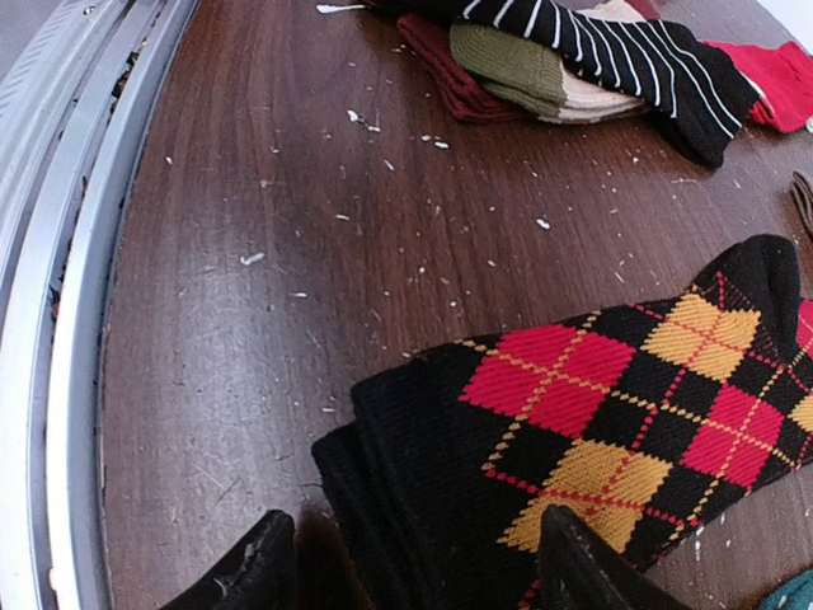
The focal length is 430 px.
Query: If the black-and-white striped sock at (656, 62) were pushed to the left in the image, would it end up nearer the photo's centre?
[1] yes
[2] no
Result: [1]
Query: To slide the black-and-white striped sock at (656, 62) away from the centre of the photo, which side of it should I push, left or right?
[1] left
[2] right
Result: [1]
